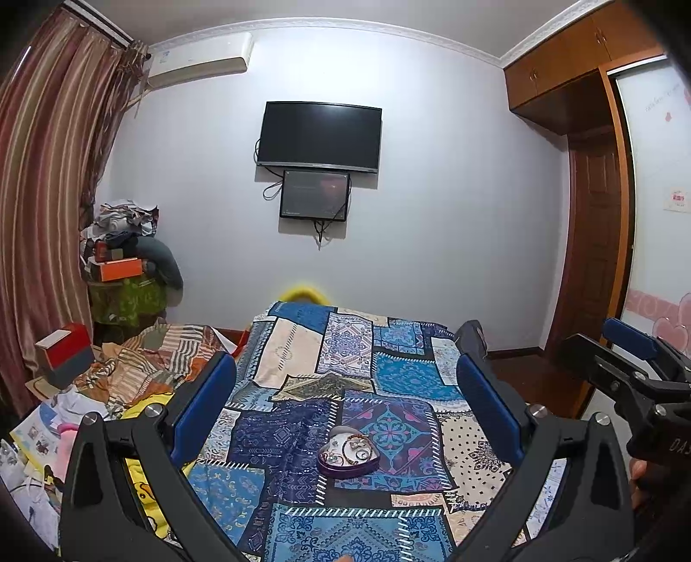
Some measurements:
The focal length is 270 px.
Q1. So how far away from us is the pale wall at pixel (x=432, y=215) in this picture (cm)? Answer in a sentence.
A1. Its depth is about 161.8 centimeters.

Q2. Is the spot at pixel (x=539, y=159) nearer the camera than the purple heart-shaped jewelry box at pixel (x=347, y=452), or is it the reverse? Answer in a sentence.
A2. That's the purple heart-shaped jewelry box at pixel (x=347, y=452).

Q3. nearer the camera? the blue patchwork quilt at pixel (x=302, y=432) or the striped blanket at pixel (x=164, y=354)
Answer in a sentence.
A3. The blue patchwork quilt is the nearer one.

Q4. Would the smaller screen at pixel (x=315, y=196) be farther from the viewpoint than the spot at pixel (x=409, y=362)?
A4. yes

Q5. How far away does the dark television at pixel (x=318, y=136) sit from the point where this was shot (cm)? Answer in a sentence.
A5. It's roughly 140.6 centimeters from the lens.

